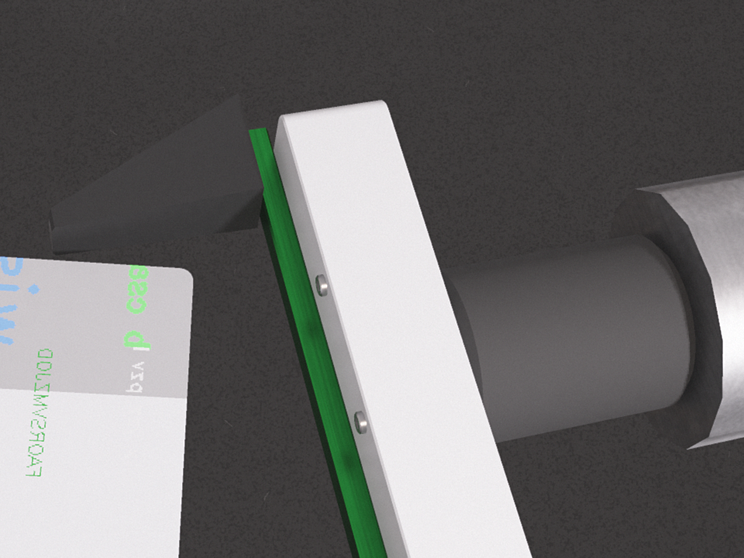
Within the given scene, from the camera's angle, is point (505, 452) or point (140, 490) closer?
point (140, 490)

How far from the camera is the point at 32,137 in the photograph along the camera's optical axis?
1.549m

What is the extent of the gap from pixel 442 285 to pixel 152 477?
0.253 ft

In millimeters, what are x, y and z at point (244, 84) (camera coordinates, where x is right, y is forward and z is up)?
(-124, 1579, 190)

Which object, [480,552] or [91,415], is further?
[91,415]

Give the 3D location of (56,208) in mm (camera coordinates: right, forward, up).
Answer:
(-73, 375, 16)

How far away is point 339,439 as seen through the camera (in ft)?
1.185

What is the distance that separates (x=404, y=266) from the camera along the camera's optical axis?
364 millimetres

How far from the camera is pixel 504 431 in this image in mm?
369

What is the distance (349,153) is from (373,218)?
18 millimetres

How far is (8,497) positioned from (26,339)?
3.8cm

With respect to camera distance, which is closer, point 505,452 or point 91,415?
point 91,415

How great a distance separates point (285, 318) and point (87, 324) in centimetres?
108.1

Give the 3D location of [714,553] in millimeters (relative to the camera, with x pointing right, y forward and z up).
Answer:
(284, 1338, -227)

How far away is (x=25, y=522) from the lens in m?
0.346

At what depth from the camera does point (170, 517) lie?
0.351 meters

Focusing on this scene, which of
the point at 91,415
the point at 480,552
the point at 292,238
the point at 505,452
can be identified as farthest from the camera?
the point at 505,452

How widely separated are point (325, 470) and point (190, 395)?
0.456 feet

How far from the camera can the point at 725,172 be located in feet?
5.004

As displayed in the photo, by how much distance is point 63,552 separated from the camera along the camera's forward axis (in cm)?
34.4

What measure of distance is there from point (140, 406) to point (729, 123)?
4.158 ft

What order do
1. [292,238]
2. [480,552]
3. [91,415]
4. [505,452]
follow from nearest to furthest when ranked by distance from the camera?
[480,552], [91,415], [292,238], [505,452]

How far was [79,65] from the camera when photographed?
159.2 cm
